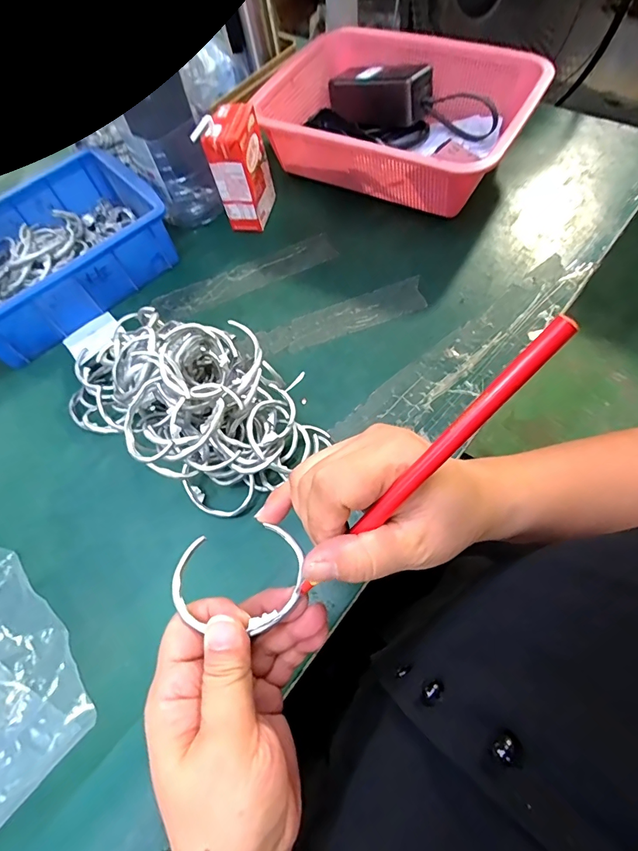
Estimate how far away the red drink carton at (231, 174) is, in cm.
47.4
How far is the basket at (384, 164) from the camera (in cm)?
50.3
